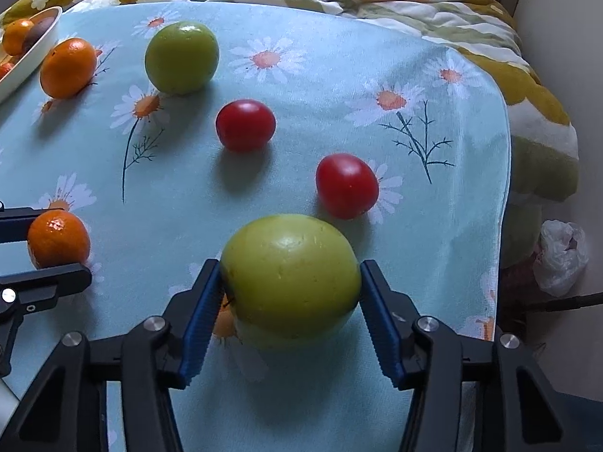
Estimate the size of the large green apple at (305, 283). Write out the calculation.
Real span ≈ 5.1 cm
Opposite edges: (223, 275), (360, 289)
Span in the image = √((360 - 223)² + (289 - 275)²) = 138 px
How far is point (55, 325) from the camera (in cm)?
12.0
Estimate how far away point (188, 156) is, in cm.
17.1
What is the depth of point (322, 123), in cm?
18.1
